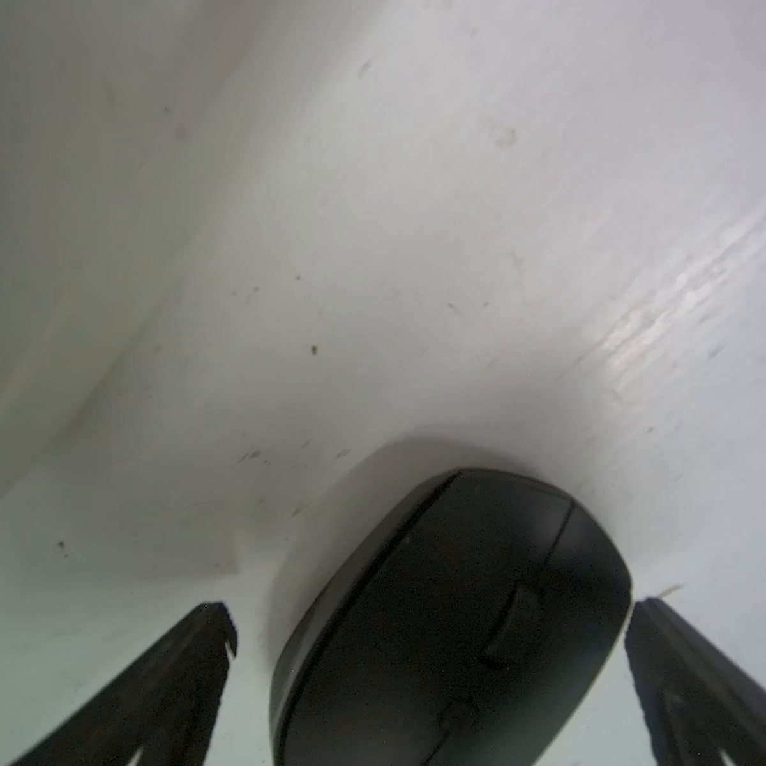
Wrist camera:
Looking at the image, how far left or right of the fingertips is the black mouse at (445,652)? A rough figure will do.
right: 3 millimeters

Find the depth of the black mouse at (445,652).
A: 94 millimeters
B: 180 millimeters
A

